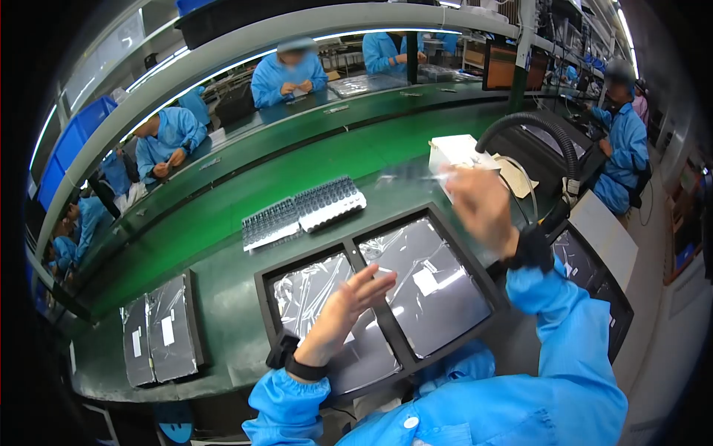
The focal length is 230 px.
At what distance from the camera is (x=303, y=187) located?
660mm

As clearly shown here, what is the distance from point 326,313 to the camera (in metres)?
0.281

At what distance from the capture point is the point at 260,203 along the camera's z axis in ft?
2.083

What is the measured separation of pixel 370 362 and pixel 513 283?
0.868 feet

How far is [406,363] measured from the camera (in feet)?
1.058

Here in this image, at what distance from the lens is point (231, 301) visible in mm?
434

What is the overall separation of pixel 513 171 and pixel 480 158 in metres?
0.253

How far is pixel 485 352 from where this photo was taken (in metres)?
0.463

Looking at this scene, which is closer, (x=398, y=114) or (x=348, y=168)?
(x=348, y=168)

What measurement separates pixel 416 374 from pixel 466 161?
537 mm

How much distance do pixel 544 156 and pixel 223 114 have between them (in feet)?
5.604

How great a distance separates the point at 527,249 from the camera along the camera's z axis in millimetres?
250

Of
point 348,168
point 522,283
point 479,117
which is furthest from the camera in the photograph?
point 479,117

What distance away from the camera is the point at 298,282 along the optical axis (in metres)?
0.432

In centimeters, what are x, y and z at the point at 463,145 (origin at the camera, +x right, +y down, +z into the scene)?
(23.5, -21.0, 53.1)

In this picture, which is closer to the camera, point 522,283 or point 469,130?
point 522,283

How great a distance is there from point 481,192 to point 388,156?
19.69 inches

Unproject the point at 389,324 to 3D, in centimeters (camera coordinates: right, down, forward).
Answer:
(2.9, 16.8, 37.0)

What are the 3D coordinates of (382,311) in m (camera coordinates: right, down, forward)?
(0.017, 0.147, 0.378)

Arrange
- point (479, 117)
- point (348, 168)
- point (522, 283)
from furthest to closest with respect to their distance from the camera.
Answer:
point (479, 117)
point (348, 168)
point (522, 283)

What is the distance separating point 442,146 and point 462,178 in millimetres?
330

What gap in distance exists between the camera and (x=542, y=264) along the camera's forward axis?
24.6 cm
